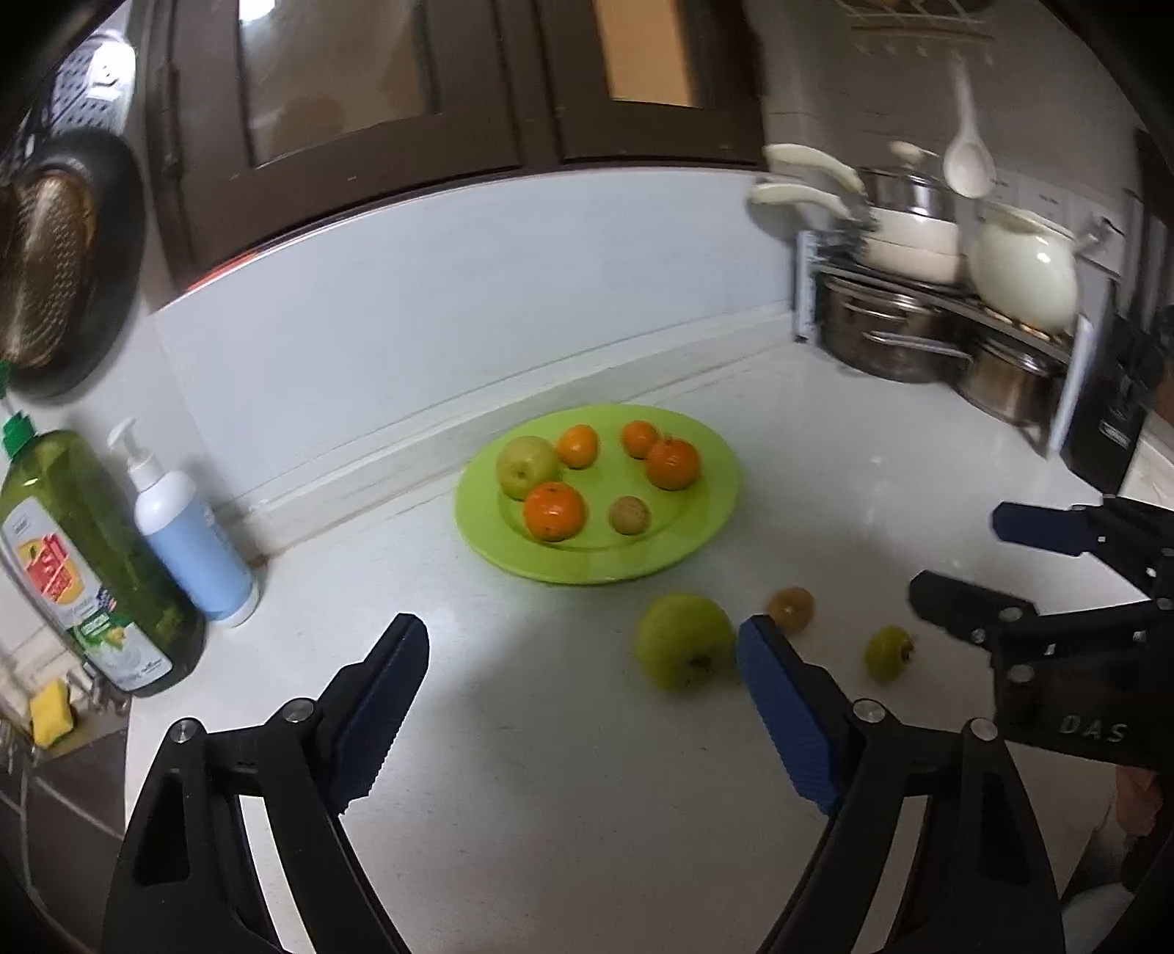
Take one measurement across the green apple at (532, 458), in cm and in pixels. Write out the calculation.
Physical size ≈ 5.0 cm
Endpoints: (497, 480), (553, 447)
Size in pixels = √((553 − 497)² + (480 − 447)²) = 65 px
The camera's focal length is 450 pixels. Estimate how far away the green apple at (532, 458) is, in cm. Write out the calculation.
Depth = focal length × physical size ÷ size in pixels = 450 × 5.0 ÷ 65 = 34.6 cm
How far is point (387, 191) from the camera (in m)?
0.32
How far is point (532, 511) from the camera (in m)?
0.30
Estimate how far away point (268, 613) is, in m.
0.29
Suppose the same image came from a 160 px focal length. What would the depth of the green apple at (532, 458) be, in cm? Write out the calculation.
Depth = focal length × physical size ÷ size in pixels = 160 × 5.0 ÷ 65 = 12.3 cm
